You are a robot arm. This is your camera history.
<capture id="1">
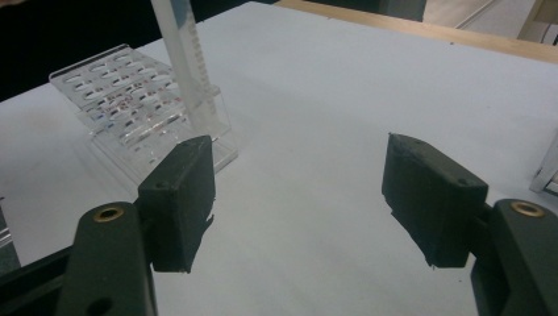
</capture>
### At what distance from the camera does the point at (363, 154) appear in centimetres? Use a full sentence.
The depth of the point at (363, 154) is 25.0 cm.

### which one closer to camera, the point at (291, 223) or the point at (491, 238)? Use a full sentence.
The point at (291, 223) and the point at (491, 238) differ in depth, and the closer of them is the point at (491, 238).

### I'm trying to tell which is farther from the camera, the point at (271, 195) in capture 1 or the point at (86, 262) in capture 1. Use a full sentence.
Looking at the point at (271, 195) in capture 1 and the point at (86, 262) in capture 1, the one further back is the point at (271, 195) in capture 1.

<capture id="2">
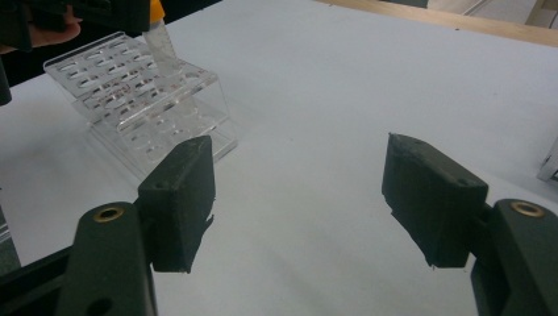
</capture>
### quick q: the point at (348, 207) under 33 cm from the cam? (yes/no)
Yes.

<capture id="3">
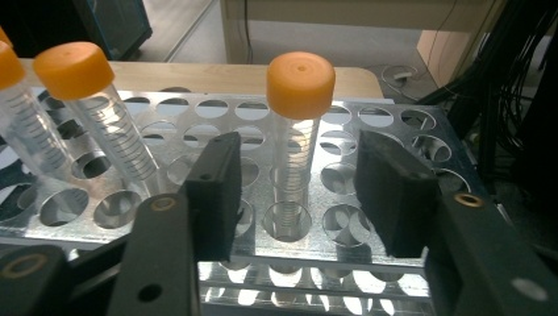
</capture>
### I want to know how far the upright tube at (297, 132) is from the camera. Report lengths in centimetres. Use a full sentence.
The estimated depth of the upright tube at (297, 132) from the camera is 9.7 cm.

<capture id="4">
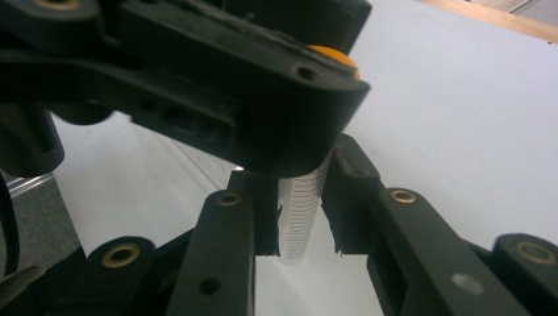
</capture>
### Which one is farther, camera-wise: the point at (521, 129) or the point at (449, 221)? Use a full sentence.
Of the point at (521, 129) and the point at (449, 221), the more distant from the viewpoint is the point at (521, 129).

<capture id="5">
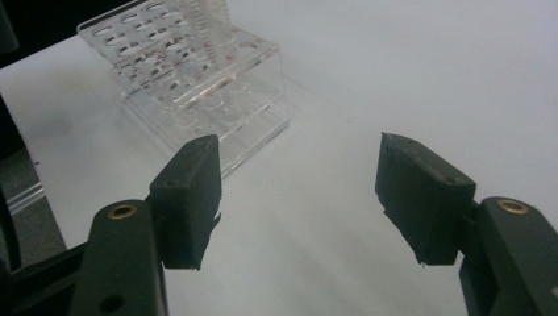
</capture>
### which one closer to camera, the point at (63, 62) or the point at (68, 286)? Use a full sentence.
Comparing how far the point at (63, 62) and the point at (68, 286) are from the camera, the nearer is the point at (68, 286).

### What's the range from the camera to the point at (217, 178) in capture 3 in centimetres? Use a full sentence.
The z-distance from the camera to the point at (217, 178) in capture 3 is 7.3 cm.

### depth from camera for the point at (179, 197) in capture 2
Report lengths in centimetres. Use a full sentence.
The distance between the lens and the point at (179, 197) in capture 2 is 7.2 cm.

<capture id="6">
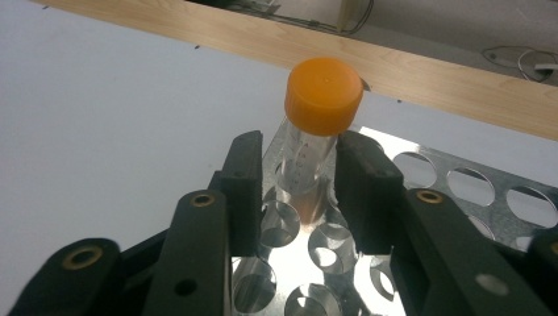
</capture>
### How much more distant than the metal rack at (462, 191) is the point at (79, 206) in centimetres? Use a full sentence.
Along the optical axis, the point at (79, 206) is offset behind the metal rack at (462, 191) by 7.2 cm.

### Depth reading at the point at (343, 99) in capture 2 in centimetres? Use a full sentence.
The range from the camera to the point at (343, 99) in capture 2 is 29.0 cm.

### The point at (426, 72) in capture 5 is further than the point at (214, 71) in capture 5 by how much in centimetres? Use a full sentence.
The range offset of the point at (426, 72) in capture 5 beyond the point at (214, 71) in capture 5 is 8.2 cm.

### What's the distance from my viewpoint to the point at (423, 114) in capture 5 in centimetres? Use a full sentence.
As far as I can tell, the point at (423, 114) in capture 5 is 22.6 cm from the camera.

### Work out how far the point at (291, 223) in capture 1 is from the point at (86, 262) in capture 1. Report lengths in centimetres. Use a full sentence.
The real-world distance between the point at (291, 223) in capture 1 and the point at (86, 262) in capture 1 is approximately 16.4 cm.

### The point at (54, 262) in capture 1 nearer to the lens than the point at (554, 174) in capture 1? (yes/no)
Yes.

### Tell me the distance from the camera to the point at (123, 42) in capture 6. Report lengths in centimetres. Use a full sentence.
The picture puts the point at (123, 42) in capture 6 at a depth of 29.1 cm.

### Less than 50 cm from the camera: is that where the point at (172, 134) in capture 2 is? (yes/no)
Yes.

